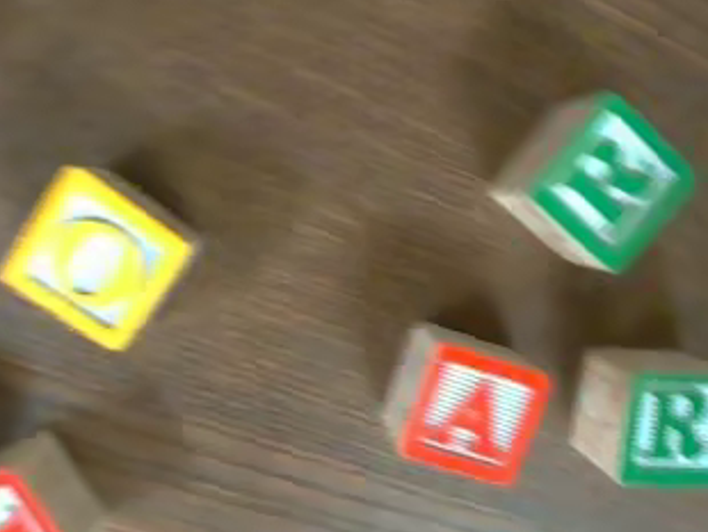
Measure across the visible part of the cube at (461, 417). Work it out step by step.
True size ≈ 3.3 cm
Edge pixels: (445, 469), (485, 343)
Size in the image = sqrt((485 - 445)^2 + (469 - 343)^2) = 132 px
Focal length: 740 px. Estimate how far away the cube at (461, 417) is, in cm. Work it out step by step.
Depth = focal length * true size / size in the image = 740 * 3.3 / 132 = 18.5 cm
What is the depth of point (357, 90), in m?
0.189
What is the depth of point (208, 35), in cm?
18.2
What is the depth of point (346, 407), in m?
0.209
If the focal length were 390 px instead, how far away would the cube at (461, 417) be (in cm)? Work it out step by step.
Depth = focal length * true size / size in the image = 390 * 3.3 / 132 = 9.8 cm
